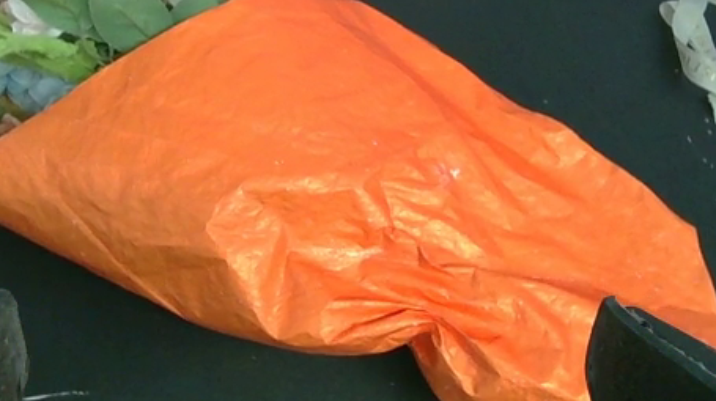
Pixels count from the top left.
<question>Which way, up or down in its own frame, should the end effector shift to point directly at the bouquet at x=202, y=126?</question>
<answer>Down.</answer>
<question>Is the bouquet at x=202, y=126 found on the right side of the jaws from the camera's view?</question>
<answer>Nope.</answer>
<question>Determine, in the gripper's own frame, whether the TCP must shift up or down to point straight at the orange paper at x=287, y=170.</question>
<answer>Down.</answer>
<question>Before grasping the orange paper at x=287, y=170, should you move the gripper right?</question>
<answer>Nope.</answer>
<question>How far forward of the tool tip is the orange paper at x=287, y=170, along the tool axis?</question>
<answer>18.6 centimeters.</answer>
